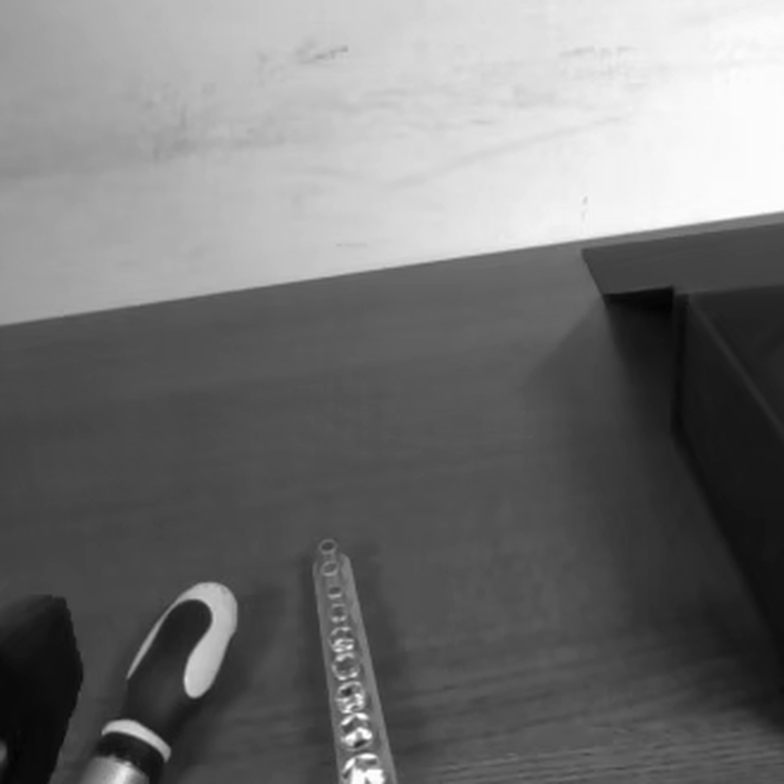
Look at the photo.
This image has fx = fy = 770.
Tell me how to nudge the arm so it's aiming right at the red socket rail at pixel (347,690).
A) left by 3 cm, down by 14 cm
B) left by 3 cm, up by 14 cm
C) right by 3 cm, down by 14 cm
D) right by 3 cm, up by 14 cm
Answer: A)
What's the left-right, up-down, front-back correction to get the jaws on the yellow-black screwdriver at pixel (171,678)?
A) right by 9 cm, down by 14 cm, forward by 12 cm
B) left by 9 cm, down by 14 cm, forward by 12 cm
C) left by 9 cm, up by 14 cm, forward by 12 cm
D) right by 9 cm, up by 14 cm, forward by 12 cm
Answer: B)
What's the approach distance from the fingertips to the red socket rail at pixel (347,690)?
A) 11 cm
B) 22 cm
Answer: A)
